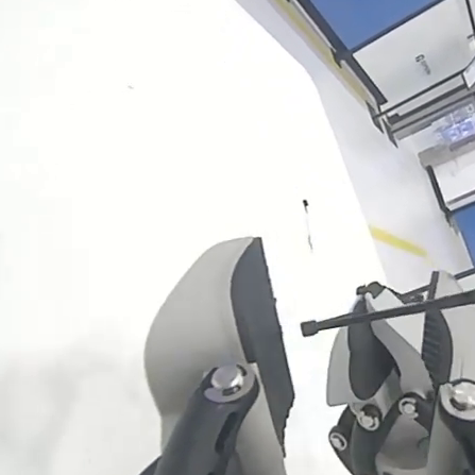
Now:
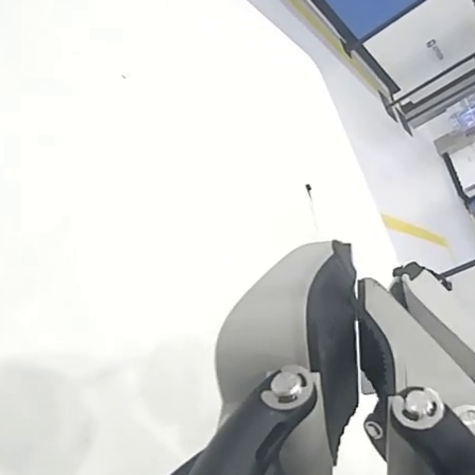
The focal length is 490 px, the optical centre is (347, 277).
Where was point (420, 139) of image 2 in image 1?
[405, 151]
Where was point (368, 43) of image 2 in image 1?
[358, 53]
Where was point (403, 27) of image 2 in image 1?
[393, 40]
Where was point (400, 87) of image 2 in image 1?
[387, 99]
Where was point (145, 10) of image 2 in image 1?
[150, 21]
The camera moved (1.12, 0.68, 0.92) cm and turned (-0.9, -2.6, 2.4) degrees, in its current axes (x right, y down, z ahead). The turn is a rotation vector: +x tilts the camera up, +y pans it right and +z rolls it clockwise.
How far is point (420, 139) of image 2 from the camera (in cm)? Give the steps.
Match in image 1: (405, 151)
Lens distortion: small
With the camera's turn undone = (405, 151) rotated by (0.9, 2.6, -2.4) degrees = (422, 139)
Parallax in x = 422 - 420 = 2 px, too small to triangulate
Estimated depth ≈ 417.6 cm
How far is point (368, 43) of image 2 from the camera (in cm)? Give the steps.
Match in image 1: (358, 53)
Lens distortion: small
With the camera's turn undone = (358, 53) rotated by (0.9, 2.6, -2.4) degrees = (371, 43)
Parallax in x = 371 - 368 = 3 px, too small to triangulate
Estimated depth ≈ 350.1 cm
